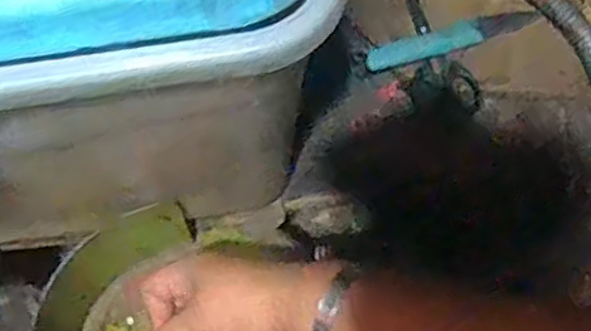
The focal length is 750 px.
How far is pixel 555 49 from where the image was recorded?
0.636 meters

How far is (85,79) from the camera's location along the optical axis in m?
0.288

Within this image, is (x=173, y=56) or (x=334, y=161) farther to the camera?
(x=334, y=161)

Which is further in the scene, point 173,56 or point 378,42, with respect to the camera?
point 378,42

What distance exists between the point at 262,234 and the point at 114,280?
0.397ft

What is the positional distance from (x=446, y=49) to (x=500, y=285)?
0.205 meters

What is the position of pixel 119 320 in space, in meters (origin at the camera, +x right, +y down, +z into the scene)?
(-0.134, 0.118, 0.576)

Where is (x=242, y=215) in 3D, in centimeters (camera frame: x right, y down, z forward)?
(-4.3, 4.1, 60.9)

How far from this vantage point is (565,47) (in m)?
0.640

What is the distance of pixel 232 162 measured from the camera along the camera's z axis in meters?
0.603

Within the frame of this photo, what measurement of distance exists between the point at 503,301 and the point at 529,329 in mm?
31

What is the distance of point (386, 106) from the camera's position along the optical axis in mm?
629

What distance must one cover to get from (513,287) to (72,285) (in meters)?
0.357

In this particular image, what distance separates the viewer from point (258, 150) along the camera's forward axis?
60.3cm

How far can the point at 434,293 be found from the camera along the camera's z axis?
24.42 inches

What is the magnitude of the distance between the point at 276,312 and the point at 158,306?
0.094 metres

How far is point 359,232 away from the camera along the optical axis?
2.042 feet

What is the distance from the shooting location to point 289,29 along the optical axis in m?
0.291

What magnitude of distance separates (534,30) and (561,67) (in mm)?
40

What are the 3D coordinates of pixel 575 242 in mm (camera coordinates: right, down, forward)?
(238, 66, 628)
